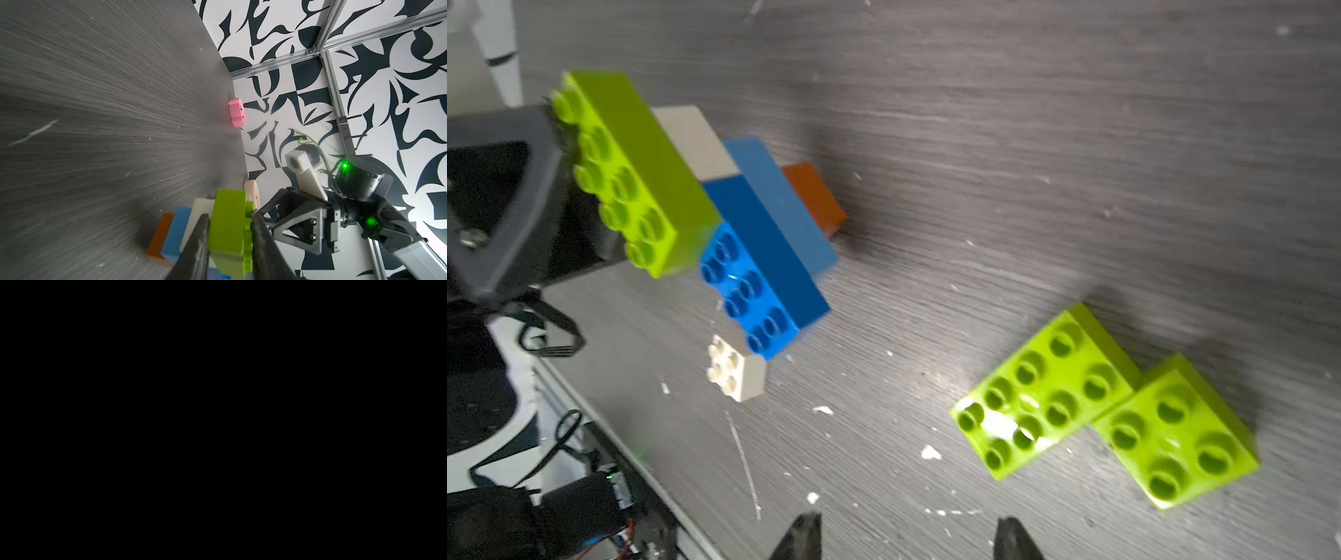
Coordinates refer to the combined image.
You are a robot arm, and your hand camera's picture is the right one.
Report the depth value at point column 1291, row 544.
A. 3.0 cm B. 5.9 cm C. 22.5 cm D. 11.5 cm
D.
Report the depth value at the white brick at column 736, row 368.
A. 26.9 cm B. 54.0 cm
A.
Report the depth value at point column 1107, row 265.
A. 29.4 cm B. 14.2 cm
B.
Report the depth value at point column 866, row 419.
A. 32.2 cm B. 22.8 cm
B.
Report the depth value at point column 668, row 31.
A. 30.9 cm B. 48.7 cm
A.
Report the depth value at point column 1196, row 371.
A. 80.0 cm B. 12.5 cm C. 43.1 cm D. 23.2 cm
B.
